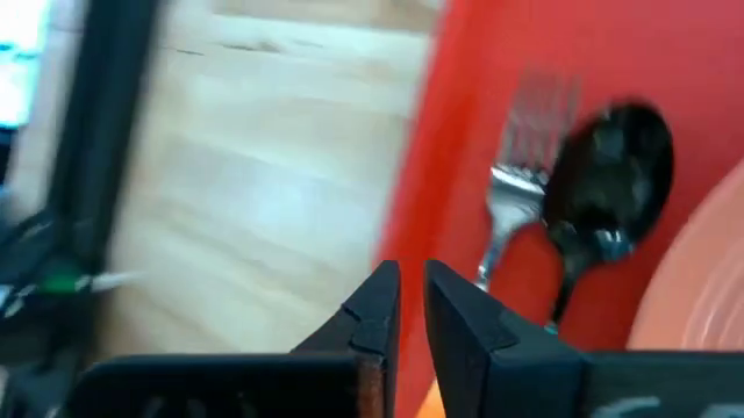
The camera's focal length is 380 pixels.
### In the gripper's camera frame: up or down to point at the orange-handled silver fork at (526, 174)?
up

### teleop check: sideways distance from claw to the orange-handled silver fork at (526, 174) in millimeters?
55 mm to the right

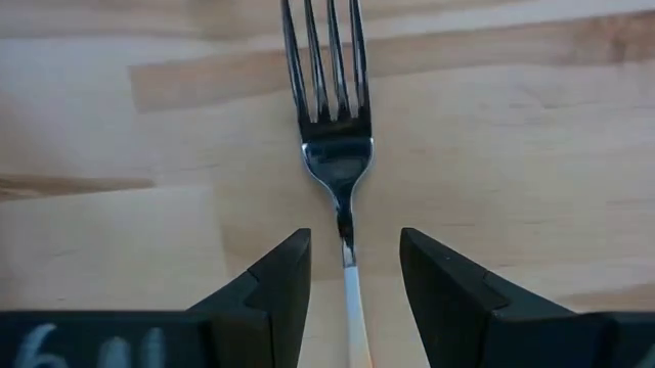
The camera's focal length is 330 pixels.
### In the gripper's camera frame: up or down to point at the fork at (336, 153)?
up

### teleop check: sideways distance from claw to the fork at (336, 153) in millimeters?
8 mm to the left

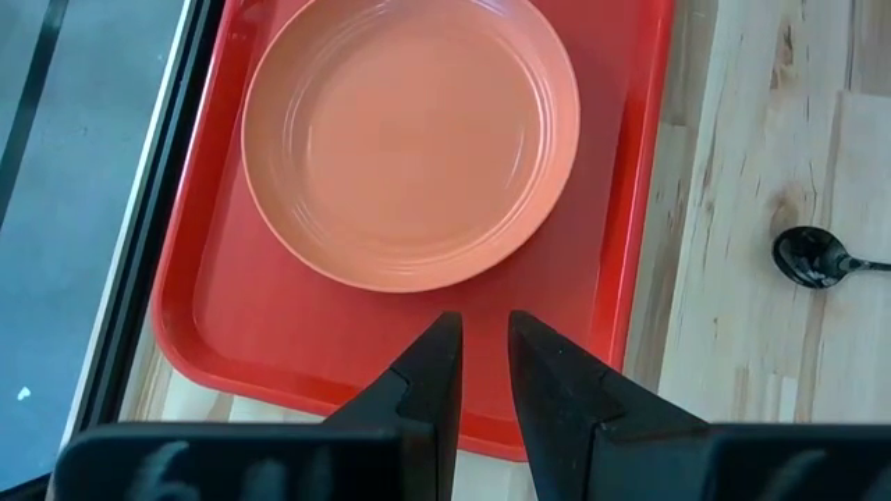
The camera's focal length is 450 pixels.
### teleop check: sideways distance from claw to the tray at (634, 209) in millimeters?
118 mm to the right

